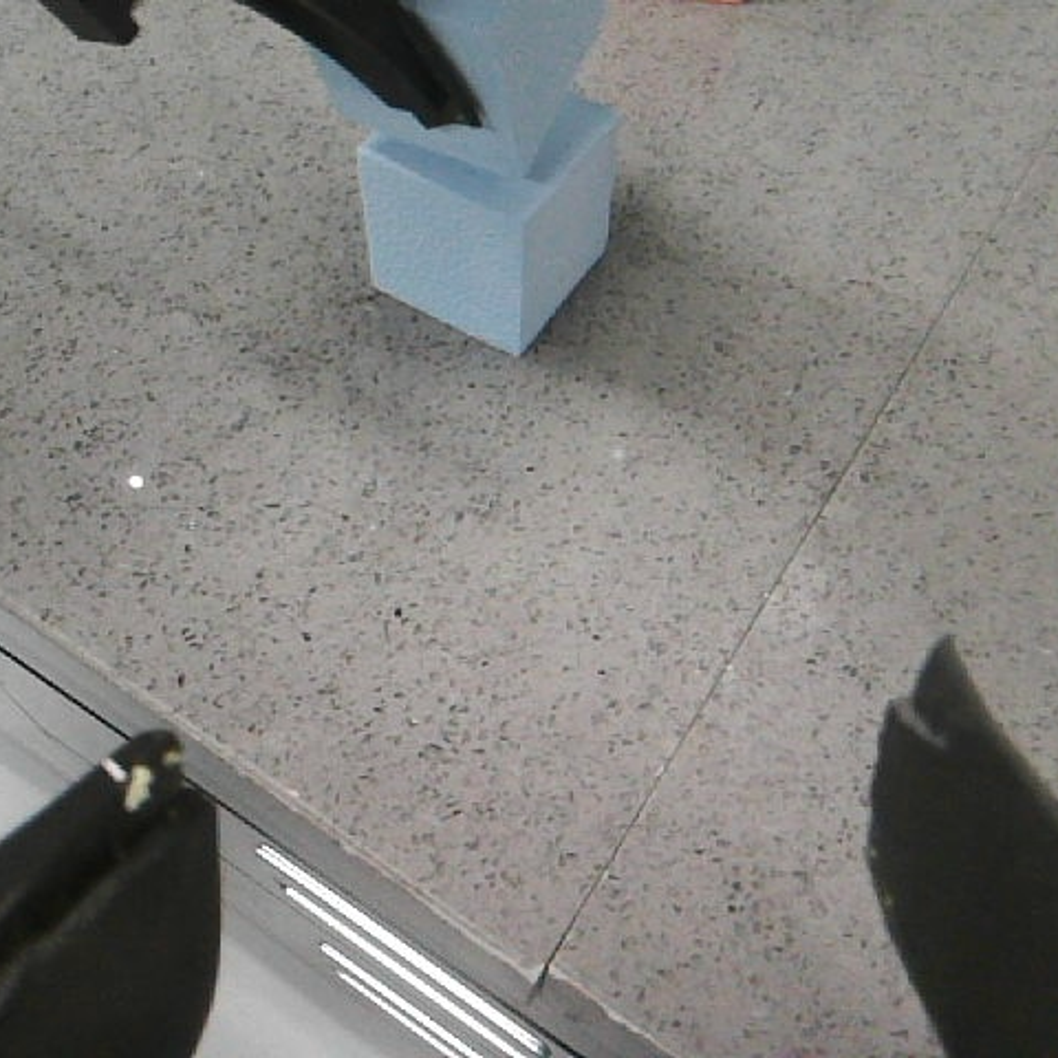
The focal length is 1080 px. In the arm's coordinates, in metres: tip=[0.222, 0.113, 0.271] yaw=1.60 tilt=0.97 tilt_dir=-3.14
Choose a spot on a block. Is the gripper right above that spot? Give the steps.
Block: at (483, 247)
Where the gripper would land: (523, 1051)
Gap right in the image ≈ -0.010 m
Gap up in the image ≈ 0.209 m
Image right, in the arm's axes = (cos(yaw), sin(yaw)) = (cos(1.60), sin(1.60)) = (-0.029, 1.000)
Image up, in the arm's axes = (-sin(yaw), cos(yaw)) = (-1.000, -0.029)
Move = gap right * image right + gap up * image up = -0.010 * (-0.029, 1.000) + 0.209 * (-1.000, -0.029) = (-0.209, -0.016) m
New position = tip + move = (0.222, 0.113) + (-0.209, -0.016) = (0.013, 0.097) m
Length of the move = sqrt((-0.209)^2 + (-0.016)^2) = 0.210 m
Lined up (within 0.02 m)? 0.210 >= 0.02, so no
